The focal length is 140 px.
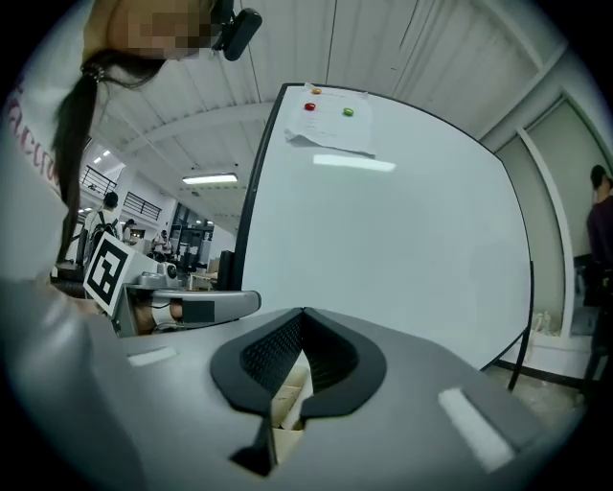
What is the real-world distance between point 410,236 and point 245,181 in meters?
2.762

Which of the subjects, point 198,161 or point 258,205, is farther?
point 198,161

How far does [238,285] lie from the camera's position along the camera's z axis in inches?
8.08

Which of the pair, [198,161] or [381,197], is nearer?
[381,197]

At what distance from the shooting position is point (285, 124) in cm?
27.2

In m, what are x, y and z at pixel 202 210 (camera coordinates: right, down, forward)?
(-2.767, -0.841, 3.285)

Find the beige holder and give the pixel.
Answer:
(287,398)

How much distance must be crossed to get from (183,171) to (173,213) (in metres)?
3.574

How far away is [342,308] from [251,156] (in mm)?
2248

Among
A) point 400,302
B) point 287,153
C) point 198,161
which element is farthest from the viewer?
point 198,161

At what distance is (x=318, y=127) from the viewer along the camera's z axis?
0.269 m

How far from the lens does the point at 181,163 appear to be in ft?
5.788

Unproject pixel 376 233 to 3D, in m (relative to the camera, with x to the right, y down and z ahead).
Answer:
(0.116, -0.015, 0.229)

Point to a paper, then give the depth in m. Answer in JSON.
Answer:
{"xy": [330, 135], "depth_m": 0.264}

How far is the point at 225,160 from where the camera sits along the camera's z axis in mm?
1841

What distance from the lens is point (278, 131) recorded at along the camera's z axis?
0.267 metres

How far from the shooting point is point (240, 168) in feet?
6.701

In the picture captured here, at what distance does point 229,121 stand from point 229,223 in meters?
3.089

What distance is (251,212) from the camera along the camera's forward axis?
0.230 meters
